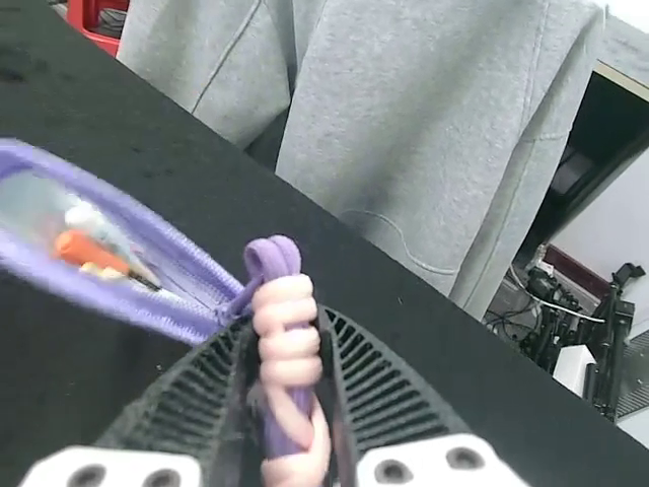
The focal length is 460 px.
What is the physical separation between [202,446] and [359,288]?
34.4 centimetres

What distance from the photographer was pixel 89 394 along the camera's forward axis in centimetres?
30.0

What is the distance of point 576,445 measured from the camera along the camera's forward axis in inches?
14.83

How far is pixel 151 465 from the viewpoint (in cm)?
7.4

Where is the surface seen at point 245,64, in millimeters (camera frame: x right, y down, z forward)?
(-114, -274, 722)

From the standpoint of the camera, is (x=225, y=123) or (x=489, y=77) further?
(x=225, y=123)

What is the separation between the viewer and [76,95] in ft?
1.643

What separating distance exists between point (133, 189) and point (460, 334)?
0.332 m

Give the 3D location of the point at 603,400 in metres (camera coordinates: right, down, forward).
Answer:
(0.884, 0.499, 1.427)

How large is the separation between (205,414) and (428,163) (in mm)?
634

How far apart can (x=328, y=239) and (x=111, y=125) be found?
0.850 feet

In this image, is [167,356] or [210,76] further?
[210,76]

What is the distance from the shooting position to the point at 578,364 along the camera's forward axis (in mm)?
1497

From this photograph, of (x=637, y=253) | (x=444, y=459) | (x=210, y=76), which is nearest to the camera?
(x=444, y=459)

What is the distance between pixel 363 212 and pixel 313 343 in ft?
2.254

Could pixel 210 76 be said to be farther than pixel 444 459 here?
Yes

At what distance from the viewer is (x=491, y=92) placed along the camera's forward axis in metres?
0.575

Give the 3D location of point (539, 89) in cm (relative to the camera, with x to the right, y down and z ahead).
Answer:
(26.3, -17.7, 54.9)

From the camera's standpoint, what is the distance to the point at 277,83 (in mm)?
750

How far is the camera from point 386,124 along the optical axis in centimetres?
64.7

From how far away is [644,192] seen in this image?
174.6cm

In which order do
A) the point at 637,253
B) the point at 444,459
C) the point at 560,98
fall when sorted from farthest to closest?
1. the point at 637,253
2. the point at 560,98
3. the point at 444,459

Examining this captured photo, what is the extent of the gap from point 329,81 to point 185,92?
30.0cm
